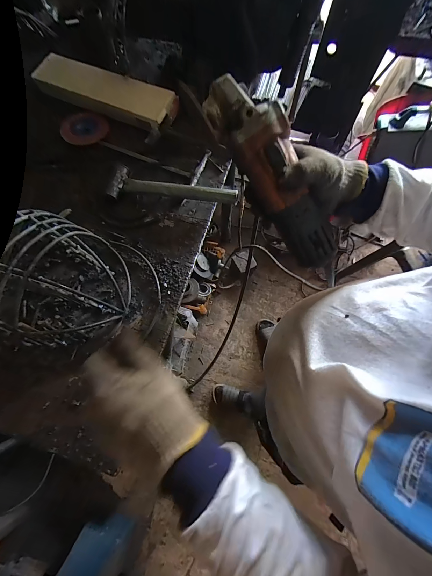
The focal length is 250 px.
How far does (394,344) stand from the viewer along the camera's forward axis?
0.726 ft

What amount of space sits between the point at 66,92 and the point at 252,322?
108.1 cm

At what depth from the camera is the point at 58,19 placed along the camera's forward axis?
1.942 ft

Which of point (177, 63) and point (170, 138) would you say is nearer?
point (170, 138)

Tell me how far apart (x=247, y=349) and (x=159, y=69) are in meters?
1.095

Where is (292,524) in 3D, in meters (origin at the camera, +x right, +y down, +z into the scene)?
(0.068, 0.210, 0.222)

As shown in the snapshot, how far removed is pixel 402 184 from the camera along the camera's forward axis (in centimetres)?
30.8

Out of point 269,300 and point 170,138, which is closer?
point 170,138

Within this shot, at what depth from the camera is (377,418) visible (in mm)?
180

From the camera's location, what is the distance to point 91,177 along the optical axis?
48.1 centimetres

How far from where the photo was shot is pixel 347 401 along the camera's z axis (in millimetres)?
210

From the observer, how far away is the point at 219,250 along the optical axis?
125.5 cm

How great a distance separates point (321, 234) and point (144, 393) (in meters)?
0.293

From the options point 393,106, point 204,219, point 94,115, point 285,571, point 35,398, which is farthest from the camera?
point 393,106

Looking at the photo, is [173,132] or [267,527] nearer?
[267,527]

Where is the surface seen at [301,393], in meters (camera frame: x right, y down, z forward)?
(0.091, 0.112, 0.266)

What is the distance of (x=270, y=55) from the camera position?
1.528 feet

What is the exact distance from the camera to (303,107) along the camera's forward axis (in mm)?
1198

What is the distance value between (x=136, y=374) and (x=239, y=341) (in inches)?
41.15

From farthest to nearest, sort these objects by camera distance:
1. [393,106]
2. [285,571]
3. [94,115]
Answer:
[393,106]
[94,115]
[285,571]

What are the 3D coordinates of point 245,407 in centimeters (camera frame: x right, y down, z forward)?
(12.5, 51.3, 107.3)

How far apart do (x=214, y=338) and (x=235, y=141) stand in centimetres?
105.9

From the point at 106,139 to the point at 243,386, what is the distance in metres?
1.110
